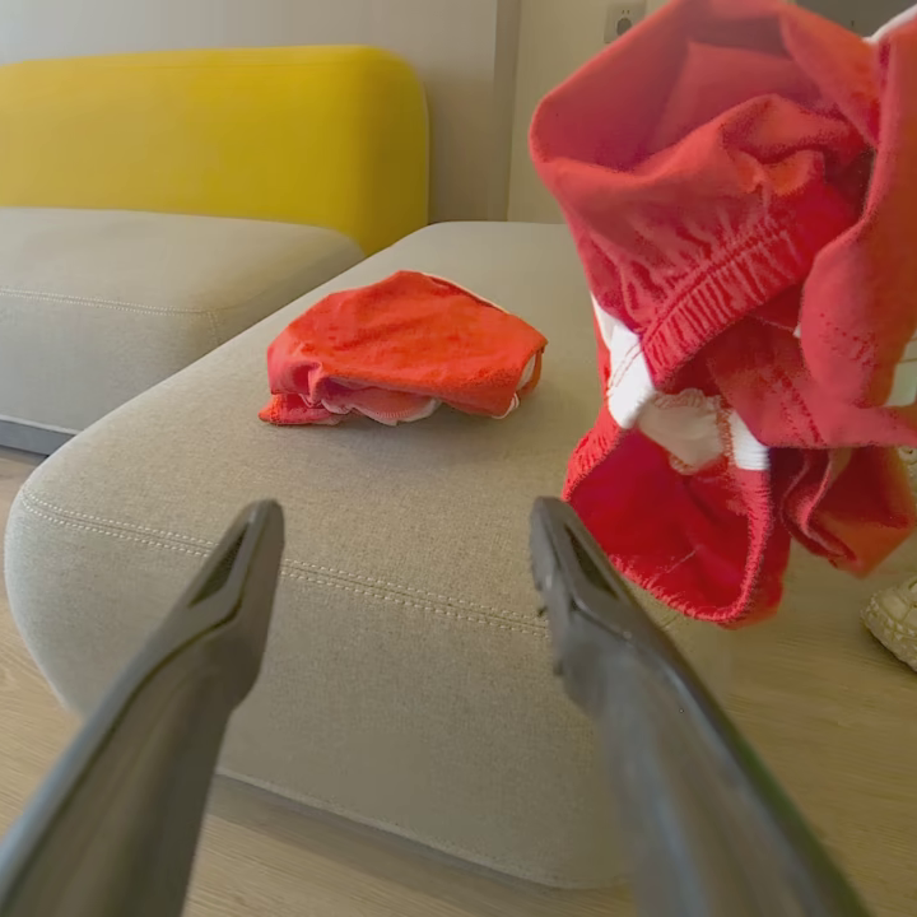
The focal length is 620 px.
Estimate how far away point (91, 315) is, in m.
0.896
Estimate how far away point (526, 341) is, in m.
0.470
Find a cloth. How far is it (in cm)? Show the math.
Position in the image: (405, 345)
Opposite edges: (269, 348), (544, 348)
Size in pixels = 544 - 269 = 275 px
True size ~ 20.2 cm
Depth = focal length * true size / size in pixels = 620 * 20.2 / 275 = 45.5 cm
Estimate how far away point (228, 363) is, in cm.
61.6
